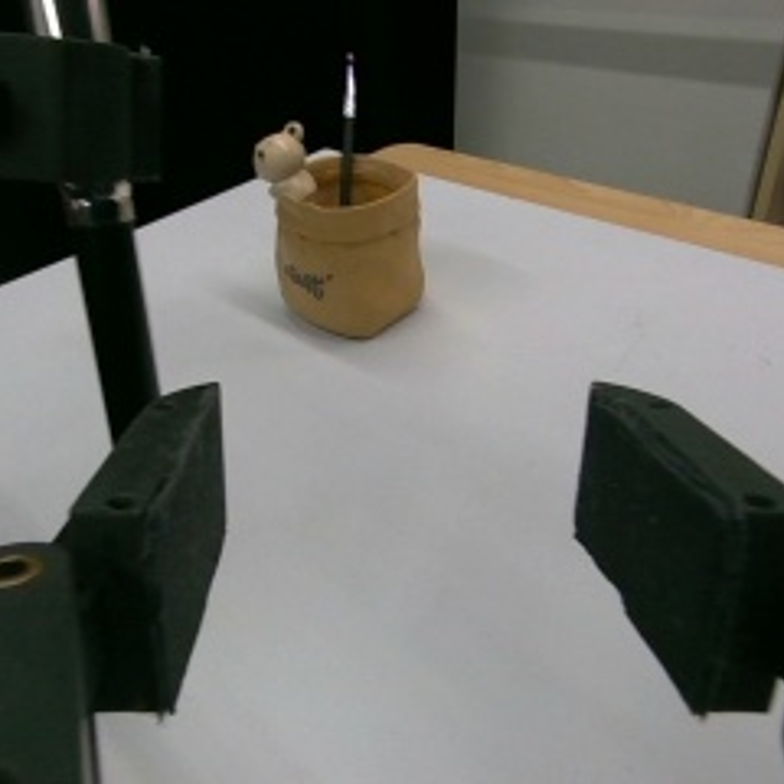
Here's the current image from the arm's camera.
Prompt: What does the small tan sack-shaped holder measure across?
Response: 7.7 centimetres

Prompt: Please tell me the depth of the thin dark stick as seen from the camera.
Response: 39.3 centimetres

Prompt: What's the distance from my viewpoint to the small tan sack-shaped holder?
Response: 35.5 centimetres

